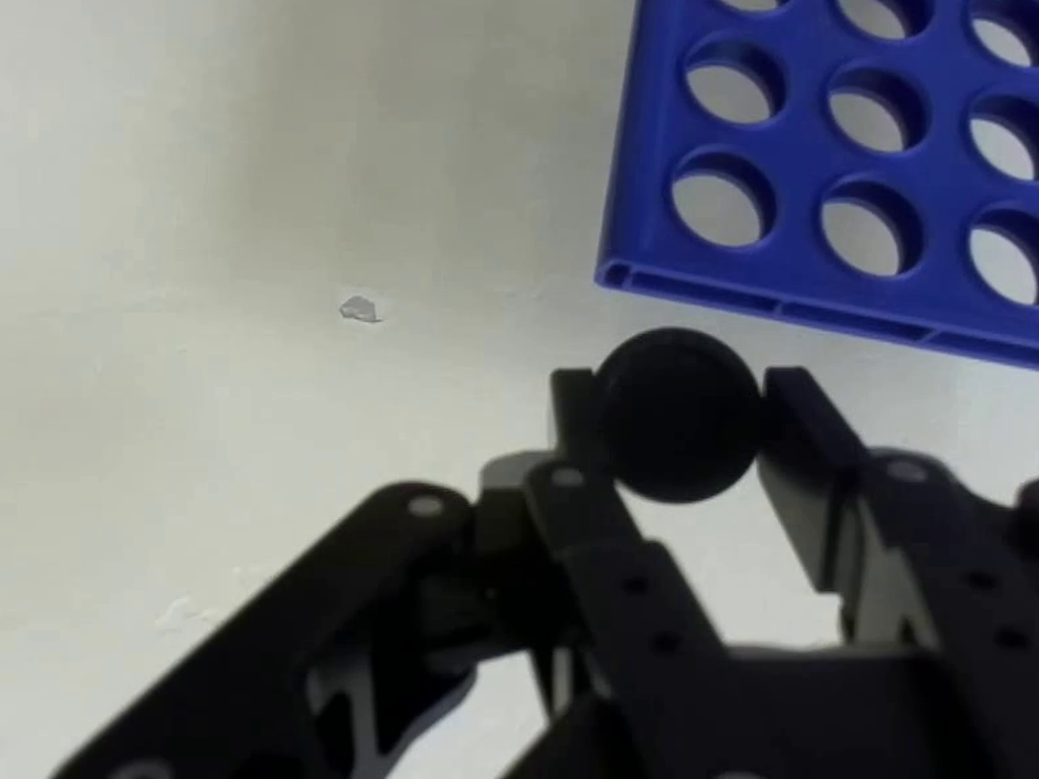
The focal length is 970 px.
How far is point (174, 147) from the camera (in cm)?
34.3
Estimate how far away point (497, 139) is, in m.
0.361
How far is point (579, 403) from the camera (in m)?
0.151
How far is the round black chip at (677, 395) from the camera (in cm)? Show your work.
Physical size ≈ 3.1 cm
Opposite edges: (672, 327), (685, 503)
Size in pixels = sqrt((685 - 672)^2 + (503 - 327)^2) = 176 px
Distance = focal length * physical size / size in pixels = 970 * 3.1 / 176 = 17.1 cm
